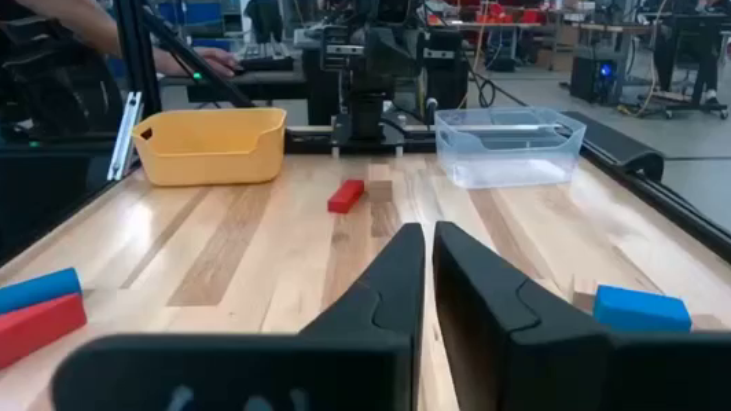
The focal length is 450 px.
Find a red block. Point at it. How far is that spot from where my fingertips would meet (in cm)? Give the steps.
Where the fingertips would meet: pixel (428, 243), depth ≈ 10.9 cm
Red block: pixel (21, 330), depth ≈ 32.1 cm
Forward = object depth − fingertip depth = 32.1 − 10.9 = 21.2 cm
Right of the fingertips ≈ -27.4 cm
Down from the fingertips ≈ 10.0 cm
Total distance = √(forward² + right² + down²) = √(21.2² + (-27.4)² + 10.0²) = 36.1 cm
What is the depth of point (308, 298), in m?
0.39
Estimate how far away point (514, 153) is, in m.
0.63
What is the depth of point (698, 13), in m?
4.19
